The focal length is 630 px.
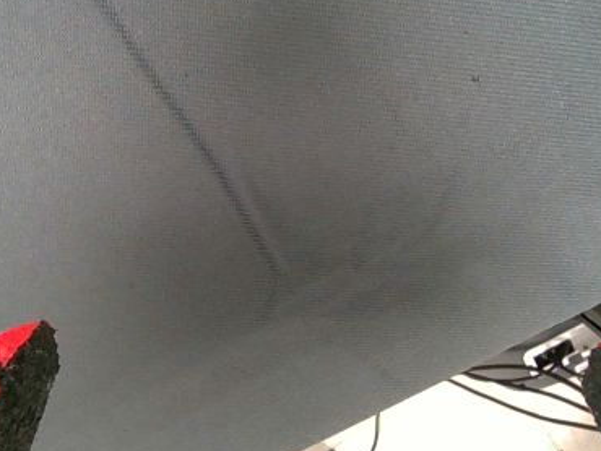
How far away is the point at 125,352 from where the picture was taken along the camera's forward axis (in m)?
0.19

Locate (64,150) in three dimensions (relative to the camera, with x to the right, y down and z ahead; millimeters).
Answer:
(-60, -19, 156)

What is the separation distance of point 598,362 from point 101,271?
125mm

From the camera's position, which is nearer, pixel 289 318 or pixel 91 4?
pixel 91 4

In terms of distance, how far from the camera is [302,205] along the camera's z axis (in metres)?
0.17

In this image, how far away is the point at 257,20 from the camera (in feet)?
0.49

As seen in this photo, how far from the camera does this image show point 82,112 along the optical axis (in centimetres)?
15.3

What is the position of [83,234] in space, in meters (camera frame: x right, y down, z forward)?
(-0.059, 0.002, 0.167)

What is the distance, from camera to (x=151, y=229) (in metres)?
0.17

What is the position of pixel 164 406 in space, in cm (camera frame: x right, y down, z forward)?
(-4.2, 5.6, 19.6)

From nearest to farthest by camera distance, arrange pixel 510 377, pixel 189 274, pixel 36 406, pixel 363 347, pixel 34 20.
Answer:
pixel 36 406
pixel 34 20
pixel 189 274
pixel 363 347
pixel 510 377

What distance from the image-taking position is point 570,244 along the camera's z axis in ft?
0.63

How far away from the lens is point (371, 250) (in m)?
0.18

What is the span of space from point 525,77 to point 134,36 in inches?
3.98

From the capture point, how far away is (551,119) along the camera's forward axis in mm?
175

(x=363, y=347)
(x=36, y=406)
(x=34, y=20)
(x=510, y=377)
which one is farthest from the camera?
(x=510, y=377)

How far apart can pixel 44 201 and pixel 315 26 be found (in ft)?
0.27

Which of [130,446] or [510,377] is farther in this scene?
[510,377]

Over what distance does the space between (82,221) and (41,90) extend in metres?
0.04

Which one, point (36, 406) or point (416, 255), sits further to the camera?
point (416, 255)

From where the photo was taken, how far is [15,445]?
0.08 metres

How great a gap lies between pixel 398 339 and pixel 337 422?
0.04m

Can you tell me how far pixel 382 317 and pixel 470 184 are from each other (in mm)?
48
